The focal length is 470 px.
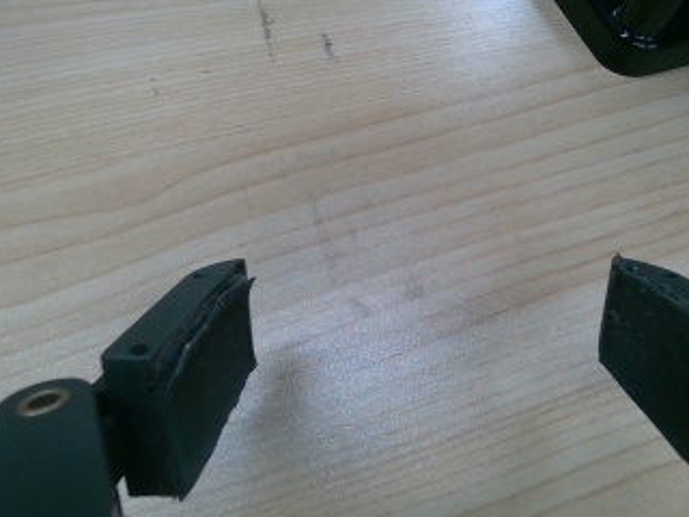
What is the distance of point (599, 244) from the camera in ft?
0.441

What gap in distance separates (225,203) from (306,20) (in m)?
0.085

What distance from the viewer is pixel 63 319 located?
0.129 meters

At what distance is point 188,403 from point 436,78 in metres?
0.139

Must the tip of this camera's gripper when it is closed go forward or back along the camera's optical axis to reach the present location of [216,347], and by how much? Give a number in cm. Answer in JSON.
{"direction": "back", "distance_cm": 3.1}

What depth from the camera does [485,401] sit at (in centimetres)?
11.6

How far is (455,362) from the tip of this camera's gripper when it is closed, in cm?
2.6

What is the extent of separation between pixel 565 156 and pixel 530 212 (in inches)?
1.04

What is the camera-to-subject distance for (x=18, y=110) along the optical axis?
0.162 m

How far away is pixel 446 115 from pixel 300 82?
5.3cm

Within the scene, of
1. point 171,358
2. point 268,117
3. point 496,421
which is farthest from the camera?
point 268,117

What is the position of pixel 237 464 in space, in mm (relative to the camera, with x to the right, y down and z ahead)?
(-25, 49, 113)

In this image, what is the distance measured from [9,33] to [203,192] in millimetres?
107

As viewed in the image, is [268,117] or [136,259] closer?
[136,259]

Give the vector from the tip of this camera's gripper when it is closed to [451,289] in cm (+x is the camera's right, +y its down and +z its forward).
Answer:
(1.2, 0.2, 1.8)

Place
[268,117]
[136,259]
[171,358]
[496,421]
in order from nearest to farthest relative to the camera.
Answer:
[171,358] < [496,421] < [136,259] < [268,117]

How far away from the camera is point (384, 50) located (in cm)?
17.2

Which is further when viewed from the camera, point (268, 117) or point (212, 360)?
point (268, 117)

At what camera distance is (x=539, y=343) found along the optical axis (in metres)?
0.122

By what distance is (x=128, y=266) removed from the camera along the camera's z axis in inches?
5.35

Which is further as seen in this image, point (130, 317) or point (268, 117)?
point (268, 117)

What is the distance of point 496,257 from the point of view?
13.4 centimetres

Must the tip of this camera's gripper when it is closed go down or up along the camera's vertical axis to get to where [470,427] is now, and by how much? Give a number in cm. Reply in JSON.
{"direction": "down", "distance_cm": 3.6}

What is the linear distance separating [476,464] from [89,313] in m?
0.108

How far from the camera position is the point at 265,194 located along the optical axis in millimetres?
145

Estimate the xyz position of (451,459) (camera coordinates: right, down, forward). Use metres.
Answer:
(0.026, 0.049, 0.111)

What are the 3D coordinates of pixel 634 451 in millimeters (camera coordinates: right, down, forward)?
(71, 48, 110)
